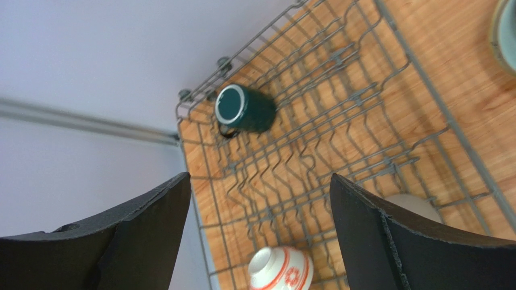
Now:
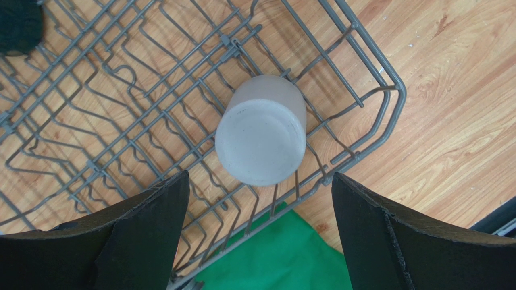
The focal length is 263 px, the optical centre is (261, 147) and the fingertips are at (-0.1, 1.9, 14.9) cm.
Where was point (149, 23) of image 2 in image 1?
[335, 134]
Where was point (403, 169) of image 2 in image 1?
out of view
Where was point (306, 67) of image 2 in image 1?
[453, 201]
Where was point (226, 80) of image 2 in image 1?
[378, 187]
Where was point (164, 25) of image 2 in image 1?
[344, 138]
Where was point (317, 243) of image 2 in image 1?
out of view
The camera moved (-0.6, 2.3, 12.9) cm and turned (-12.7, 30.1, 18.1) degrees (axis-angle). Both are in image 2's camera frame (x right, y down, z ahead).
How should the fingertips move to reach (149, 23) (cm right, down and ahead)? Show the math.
In image 1: (335, 134)
Lens distortion: small
Corrected for the turn = (335, 134) rotated by (12.7, -30.1, -18.1) degrees = (177, 73)
Disparity in y = 73 - 23 = 50 px
Pixels from centre = 73 - 147 = -74 px
Depth = (focal length · move down - pixels from centre · move ahead) / disparity = (263 · 2.3 - (-74) · 12.9) / 50 = (604.9 - (-954.6)) / 50 = 1559.5 / 50 = 31.2 cm
Right of the camera ≈ -13.4 cm
Down from the camera ≈ -15.0 cm
From the fingertips = (right, down, depth) - fingertips = (-13.4, -15.0, 31.2) - (-0.1, 1.9, 14.9) = (-13.3, -16.9, 16.3) cm
Is that point where the fingertips would close? no
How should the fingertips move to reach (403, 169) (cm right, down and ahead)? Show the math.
In image 1: out of view, so can't triangulate
Depth ≈ 30.5 cm
Right of the camera = (x - centre x) · depth / focal length = (403 - 261) · 30.5 / 263 = 16.5 cm
Down from the camera = (y - centre y) · depth / focal length = (169 - 147) · 30.5 / 263 = 2.6 cm
From the fingertips = (right, down, depth) - fingertips = (16.5, 2.6, 30.5) - (-0.1, 1.9, 14.9) = (16.6, 0.7, 15.6) cm
Is that point where the fingertips would close? no
